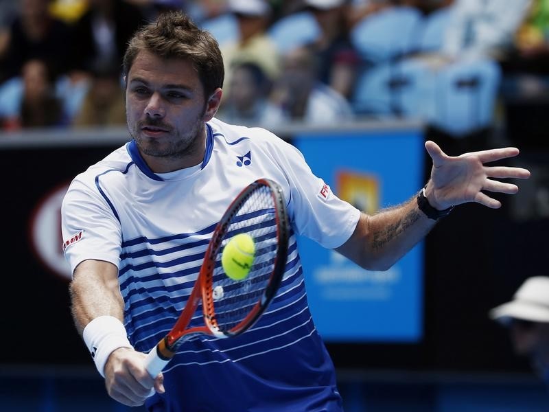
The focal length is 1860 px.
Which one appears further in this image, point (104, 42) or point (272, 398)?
point (104, 42)

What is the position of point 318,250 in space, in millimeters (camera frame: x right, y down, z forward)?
(401, 401, 16875)

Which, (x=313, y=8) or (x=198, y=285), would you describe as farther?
(x=313, y=8)

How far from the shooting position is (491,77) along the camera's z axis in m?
15.9

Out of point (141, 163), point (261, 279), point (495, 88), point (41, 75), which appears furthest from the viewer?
point (41, 75)

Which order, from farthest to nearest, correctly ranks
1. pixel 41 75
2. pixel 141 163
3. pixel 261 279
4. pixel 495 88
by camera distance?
pixel 41 75, pixel 495 88, pixel 141 163, pixel 261 279

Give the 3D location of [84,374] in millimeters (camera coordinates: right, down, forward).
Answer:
(-1931, 1708, 18906)

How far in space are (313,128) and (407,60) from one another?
1.10 m

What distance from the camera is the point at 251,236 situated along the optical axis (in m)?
6.15

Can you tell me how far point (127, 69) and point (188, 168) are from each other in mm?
436

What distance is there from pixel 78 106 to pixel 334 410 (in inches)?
485

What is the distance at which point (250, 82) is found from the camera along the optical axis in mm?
17219

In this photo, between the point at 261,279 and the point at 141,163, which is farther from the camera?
the point at 141,163

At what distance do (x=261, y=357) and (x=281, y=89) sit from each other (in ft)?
34.2

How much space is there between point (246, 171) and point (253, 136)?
225 millimetres

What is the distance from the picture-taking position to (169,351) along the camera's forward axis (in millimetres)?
5523

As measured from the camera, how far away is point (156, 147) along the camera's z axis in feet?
22.2

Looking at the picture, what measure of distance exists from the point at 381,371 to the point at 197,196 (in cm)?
1004

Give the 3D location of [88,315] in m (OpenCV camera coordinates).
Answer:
(-0.61, 0.36, 6.10)

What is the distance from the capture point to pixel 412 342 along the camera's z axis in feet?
53.9

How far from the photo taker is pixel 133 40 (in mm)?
6945

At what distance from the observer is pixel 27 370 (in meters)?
19.2

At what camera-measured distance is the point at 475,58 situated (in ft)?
52.9
